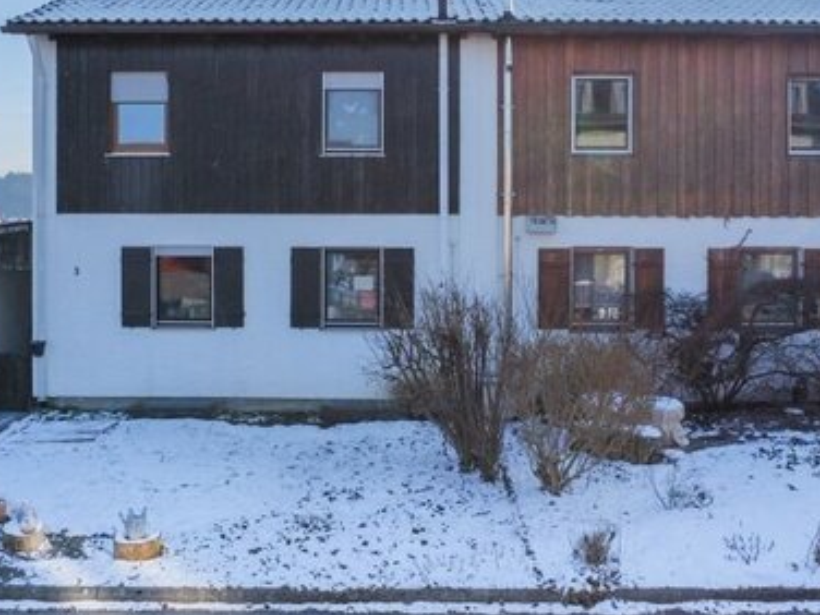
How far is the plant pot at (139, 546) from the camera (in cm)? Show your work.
Edge pixels: (112, 548), (165, 547)
Physical size ~ 41.0 cm
Apparent size = sqrt((165 - 112)**2 + (548 - 547)**2) = 53 px
Focal length ~ 870 px
Depth = focal length * physical size / apparent size = 870 * 41.0 / 53 = 673.0 cm
